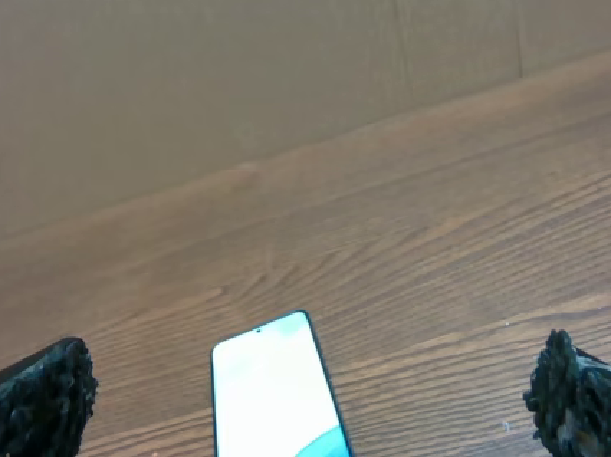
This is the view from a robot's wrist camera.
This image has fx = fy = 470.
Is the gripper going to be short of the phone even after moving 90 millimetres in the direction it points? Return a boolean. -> true
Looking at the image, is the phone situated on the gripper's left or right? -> left
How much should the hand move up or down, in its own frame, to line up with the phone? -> 160 millimetres down
